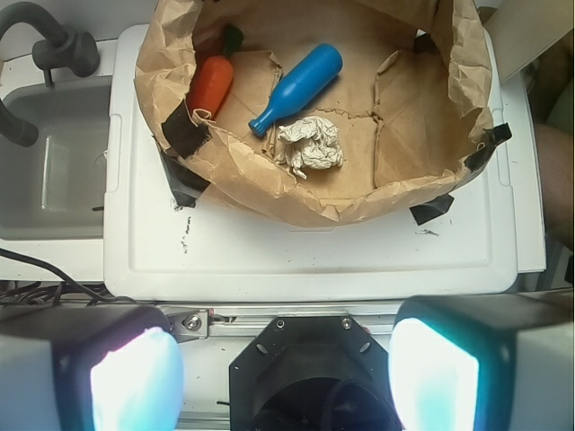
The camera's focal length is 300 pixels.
### What's the as-the-crow-flies distance from the white paper at <310, 145> to the white tray-like board at <305, 260>?
a) 10.9 cm b) 5.4 cm
a)

### Range to the orange carrot-like toy at <211, 85>?
a) 8.4 cm b) 28.0 cm c) 51.0 cm d) 15.3 cm
b)

### What's the camera's distance to the white tray-like board at <305, 260>?
a) 28.6 cm b) 13.4 cm
a)

